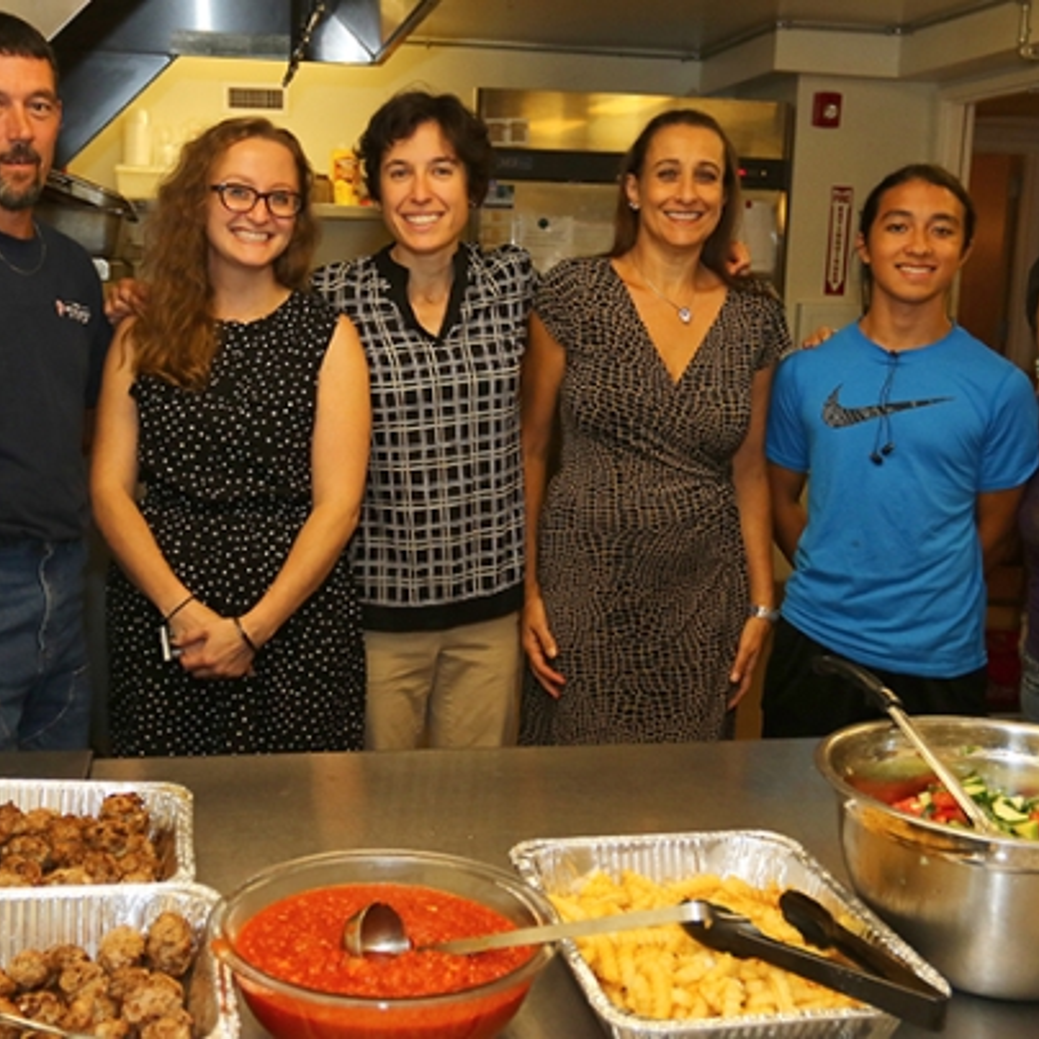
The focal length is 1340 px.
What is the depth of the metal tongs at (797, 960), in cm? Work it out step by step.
Edge pixels: (703, 911), (948, 1006)
Physical size ≈ 19.4 cm
Apparent size = sqrt((948 - 703)^2 + (1006 - 911)^2) = 263 px
Depth = focal length * physical size / apparent size = 1340 * 19.4 / 263 = 98.8 cm
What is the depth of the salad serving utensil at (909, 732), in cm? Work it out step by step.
Edge pixels: (823, 654), (998, 833)
Physical size ≈ 22.8 cm
Apparent size = sqrt((998 - 823)^2 + (833 - 654)^2) = 250 px
Depth = focal length * physical size / apparent size = 1340 * 22.8 / 250 = 122.2 cm
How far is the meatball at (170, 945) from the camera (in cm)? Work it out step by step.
Edge pixels: (172, 912), (172, 977)
Physical size ≈ 5.2 cm
Apparent size = 977 - 912 = 65 px
Depth = focal length * physical size / apparent size = 1340 * 5.2 / 65 = 107.2 cm
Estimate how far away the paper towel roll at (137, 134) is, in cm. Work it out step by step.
Edge pixels: (139, 109), (137, 167)
Physical size ≈ 22.7 cm
Apparent size = sqrt((139 - 137)^2 + (167 - 109)^2) = 58 px
Depth = focal length * physical size / apparent size = 1340 * 22.7 / 58 = 524.4 cm
